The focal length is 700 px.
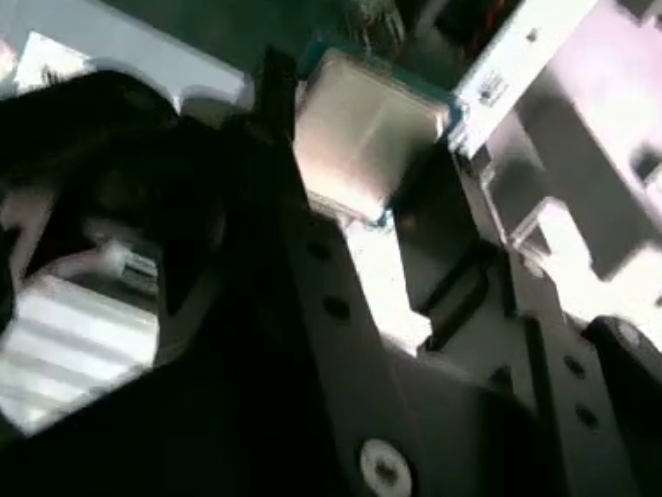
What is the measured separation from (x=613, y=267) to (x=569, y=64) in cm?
14.3

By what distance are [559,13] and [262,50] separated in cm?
10.4

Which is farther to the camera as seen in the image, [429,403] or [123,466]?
[429,403]

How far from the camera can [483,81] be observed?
211 millimetres

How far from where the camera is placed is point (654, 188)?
1.435ft

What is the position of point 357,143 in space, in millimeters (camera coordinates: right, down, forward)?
(6, -23, 148)

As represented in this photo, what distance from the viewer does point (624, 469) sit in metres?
0.083

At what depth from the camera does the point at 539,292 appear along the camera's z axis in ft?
0.377

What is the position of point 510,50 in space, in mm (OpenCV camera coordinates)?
(54, -60, 205)

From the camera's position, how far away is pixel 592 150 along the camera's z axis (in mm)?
364

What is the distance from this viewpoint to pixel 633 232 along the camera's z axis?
30.4 centimetres

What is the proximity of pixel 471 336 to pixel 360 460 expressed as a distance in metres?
0.056

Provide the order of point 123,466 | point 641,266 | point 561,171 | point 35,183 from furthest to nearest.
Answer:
point 561,171 → point 641,266 → point 35,183 → point 123,466

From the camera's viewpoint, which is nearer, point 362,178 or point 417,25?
point 362,178

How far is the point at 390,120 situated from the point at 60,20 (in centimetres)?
12.3

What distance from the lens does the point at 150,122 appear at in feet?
0.333

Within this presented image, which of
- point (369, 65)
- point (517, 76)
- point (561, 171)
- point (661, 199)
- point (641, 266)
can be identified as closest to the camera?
point (369, 65)

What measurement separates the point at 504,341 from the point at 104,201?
6.3cm

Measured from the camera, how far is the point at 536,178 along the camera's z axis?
1.370ft

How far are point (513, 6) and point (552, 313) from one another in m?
0.124

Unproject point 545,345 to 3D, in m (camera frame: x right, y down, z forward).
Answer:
(0.029, 0.013, 0.098)

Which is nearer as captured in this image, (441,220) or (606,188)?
(441,220)

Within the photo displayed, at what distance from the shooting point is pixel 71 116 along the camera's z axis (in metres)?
0.094
